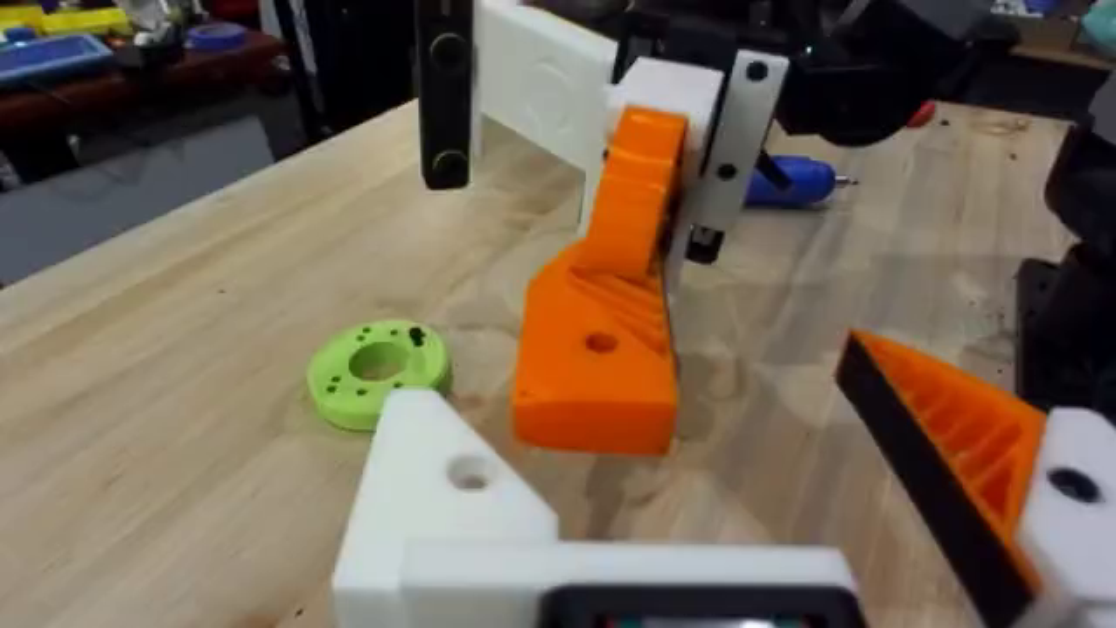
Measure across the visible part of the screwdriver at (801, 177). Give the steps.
True span ≈ 4.6 cm
Opposite edges: (801, 156), (801, 206)
Apparent span = 206 − 156 = 50 px
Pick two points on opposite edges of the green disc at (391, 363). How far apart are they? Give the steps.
True span ≈ 8.7 cm
Opposite edges: (316, 402), (440, 338)
Apparent span = √((440 − 316)² + (402 − 338)²) = 140 px
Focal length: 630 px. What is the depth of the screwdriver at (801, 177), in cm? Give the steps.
Distance = focal length × true span / apparent span = 630 × 4.6 / 50 = 58.0 cm
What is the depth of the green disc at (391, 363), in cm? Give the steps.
Distance = focal length × true span / apparent span = 630 × 8.7 / 140 = 39.1 cm
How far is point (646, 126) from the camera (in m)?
0.18
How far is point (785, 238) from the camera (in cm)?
56.3
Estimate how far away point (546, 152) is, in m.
0.71
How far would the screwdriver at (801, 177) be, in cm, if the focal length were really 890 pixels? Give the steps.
Distance = focal length × true span / apparent span = 890 × 4.6 / 50 = 81.9 cm
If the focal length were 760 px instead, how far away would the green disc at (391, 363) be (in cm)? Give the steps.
Distance = focal length × true span / apparent span = 760 × 8.7 / 140 = 47.2 cm
